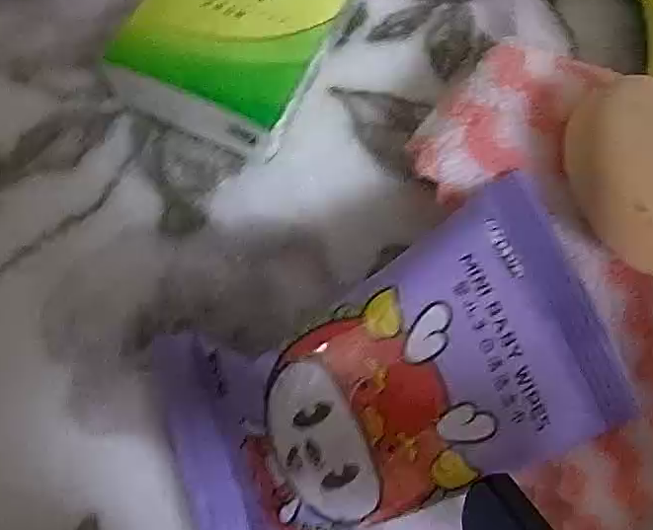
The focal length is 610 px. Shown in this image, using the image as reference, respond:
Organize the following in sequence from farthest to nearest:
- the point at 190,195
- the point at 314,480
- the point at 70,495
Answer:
the point at 190,195 → the point at 70,495 → the point at 314,480

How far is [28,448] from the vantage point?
0.426ft

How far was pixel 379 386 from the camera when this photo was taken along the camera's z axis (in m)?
0.112

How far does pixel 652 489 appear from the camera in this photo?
0.406 feet

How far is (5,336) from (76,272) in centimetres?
2.5

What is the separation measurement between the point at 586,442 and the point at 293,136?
10.4cm

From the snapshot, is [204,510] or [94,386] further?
[94,386]

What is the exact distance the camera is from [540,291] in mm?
125

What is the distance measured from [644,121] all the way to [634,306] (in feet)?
0.134

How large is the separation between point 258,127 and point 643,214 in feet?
0.278

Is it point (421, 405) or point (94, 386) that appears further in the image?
point (94, 386)

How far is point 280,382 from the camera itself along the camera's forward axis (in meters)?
0.107

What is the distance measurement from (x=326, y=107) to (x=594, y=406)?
0.099 meters

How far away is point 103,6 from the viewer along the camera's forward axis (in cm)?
16.2

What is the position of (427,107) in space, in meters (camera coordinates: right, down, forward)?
(0.028, -0.042, 0.159)

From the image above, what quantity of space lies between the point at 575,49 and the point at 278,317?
12.2cm

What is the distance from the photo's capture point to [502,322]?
121 mm

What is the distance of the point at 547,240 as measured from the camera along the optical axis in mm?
128

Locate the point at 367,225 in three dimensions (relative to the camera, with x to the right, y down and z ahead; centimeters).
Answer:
(1.0, -1.0, 15.0)

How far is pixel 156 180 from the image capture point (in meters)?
0.149

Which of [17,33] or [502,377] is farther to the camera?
[17,33]

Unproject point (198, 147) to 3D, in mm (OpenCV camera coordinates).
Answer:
(-32, -31, 152)

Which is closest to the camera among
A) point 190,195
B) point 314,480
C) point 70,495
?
point 314,480
